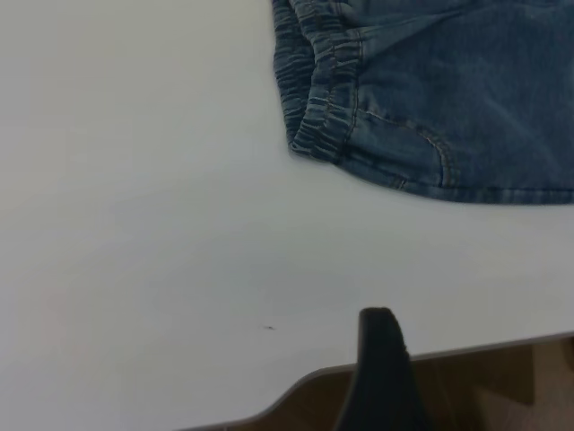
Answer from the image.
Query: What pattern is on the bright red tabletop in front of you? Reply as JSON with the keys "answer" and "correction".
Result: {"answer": null, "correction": "The tabletop is not bright red; it is plain and white or pale grey."}
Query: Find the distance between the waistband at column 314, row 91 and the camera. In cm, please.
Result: 49.2
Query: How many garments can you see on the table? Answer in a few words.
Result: Just one
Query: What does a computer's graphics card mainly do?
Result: It processes and renders images so they can be shown on a screen.
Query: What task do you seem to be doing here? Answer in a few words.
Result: Handling or folding clothing
